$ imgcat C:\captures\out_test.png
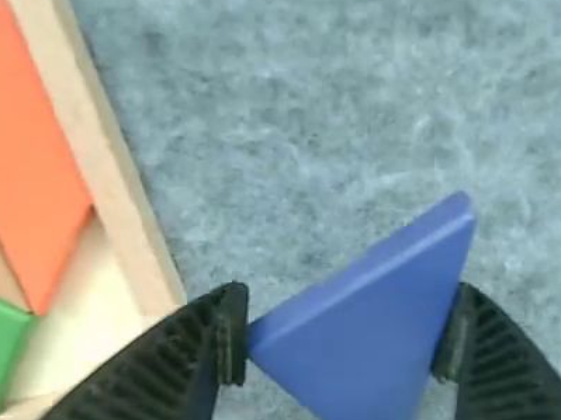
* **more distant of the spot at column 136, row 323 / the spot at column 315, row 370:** The spot at column 136, row 323
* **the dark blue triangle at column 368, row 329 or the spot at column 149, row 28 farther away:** The spot at column 149, row 28
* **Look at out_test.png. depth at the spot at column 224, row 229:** 15.7 cm
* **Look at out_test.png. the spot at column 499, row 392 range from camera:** 9.5 cm
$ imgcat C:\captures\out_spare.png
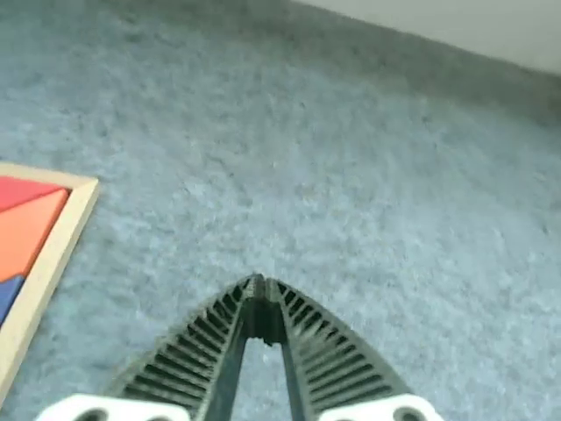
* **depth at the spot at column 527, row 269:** 25.6 cm
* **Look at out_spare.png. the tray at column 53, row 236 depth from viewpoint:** 18.5 cm
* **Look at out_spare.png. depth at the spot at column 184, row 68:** 30.5 cm
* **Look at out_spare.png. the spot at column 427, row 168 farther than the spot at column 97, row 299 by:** 11.6 cm
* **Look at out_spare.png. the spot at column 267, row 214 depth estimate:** 23.5 cm
